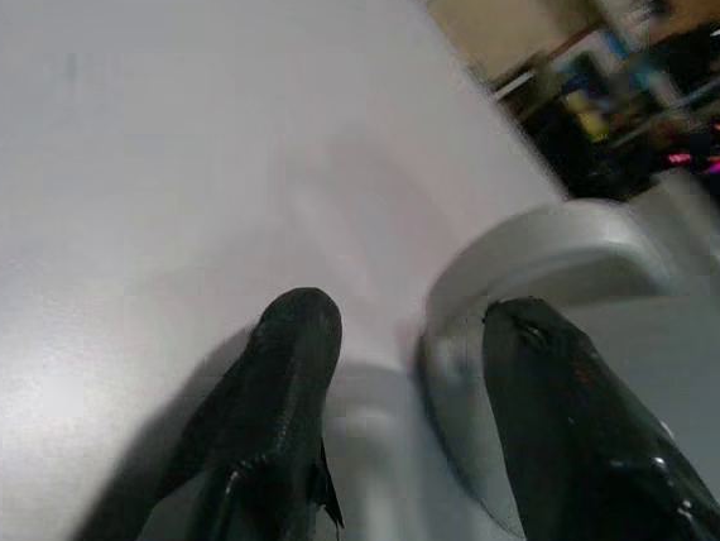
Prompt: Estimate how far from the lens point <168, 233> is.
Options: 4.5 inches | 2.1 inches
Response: 4.5 inches

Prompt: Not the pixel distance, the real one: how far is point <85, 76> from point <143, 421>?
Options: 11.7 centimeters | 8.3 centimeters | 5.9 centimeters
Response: 8.3 centimeters

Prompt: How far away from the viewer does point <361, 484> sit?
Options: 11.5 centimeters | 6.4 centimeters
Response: 11.5 centimeters

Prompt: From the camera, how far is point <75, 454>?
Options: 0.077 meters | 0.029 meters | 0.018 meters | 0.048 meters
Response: 0.077 meters

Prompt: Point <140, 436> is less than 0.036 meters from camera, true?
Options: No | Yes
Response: No

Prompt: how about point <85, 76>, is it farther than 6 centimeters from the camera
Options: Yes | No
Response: Yes

